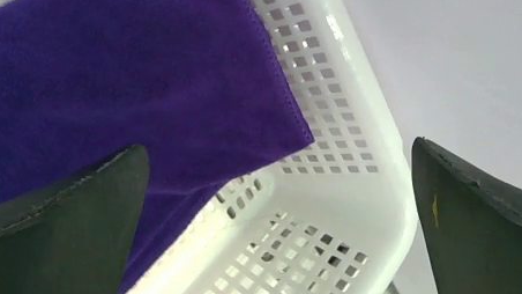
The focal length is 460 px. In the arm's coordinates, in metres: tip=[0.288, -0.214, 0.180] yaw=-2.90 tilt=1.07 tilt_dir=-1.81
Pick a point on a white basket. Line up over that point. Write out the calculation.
White basket: at (281, 270)
Going straight down, the gripper lands at: (139, 135)
Gap right in the picture ≈ 0.092 m
Gap up in the picture ≈ -0.093 m
Picture right, in the arm's axes = (cos(yaw), sin(yaw)) = (cos(-2.90), sin(-2.90)) = (-0.971, -0.239)
Picture up, in the arm's axes = (-sin(yaw), cos(yaw)) = (0.239, -0.971)
Move = gap right × picture right + gap up × picture up = 0.092 × (-0.971, -0.239) + (-0.093) × (0.239, -0.971) = (-0.112, 0.068) m
Goal = tip + move = (0.288, -0.214) + (-0.112, 0.068) = (0.176, -0.146) m
Length of the move = √((-0.112)² + 0.068²) = 0.131 m
Lined up to begin with (within 0.02 m)? 0.131 ≥ 0.02, so no
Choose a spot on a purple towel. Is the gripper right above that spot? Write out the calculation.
Purple towel: at (144, 49)
Going straight down, the gripper lands at: (139, 135)
Gap right in the picture ≈ 0.000 m
Gap up in the picture ≈ 0.044 m
Picture right, in the arm's axes = (cos(yaw), sin(yaw)) = (cos(-2.90), sin(-2.90)) = (-0.971, -0.239)
Picture up, in the arm's axes = (-sin(yaw), cos(yaw)) = (0.239, -0.971)
Move = gap right × picture right + gap up × picture up = 0.000 × (-0.971, -0.239) + 0.044 × (0.239, -0.971) = (0.011, -0.043) m
Goal = tip + move = (0.288, -0.214) + (0.011, -0.043) = (0.299, -0.257) m
Length of the move = √(0.011² + (-0.043)²) = 0.044 m
Lined up (within 0.02 m)? 0.044 ≥ 0.02, so no
